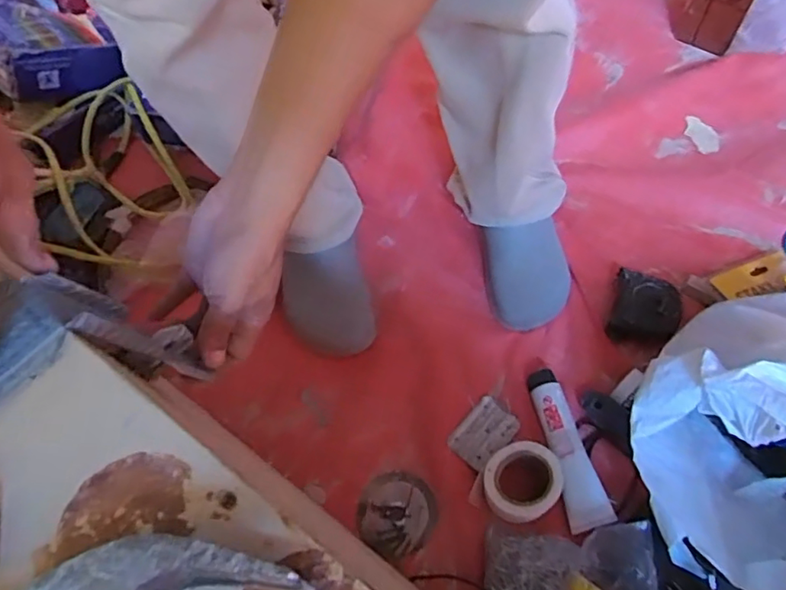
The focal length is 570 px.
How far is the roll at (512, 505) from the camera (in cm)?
61.5
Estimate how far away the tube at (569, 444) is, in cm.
64.0
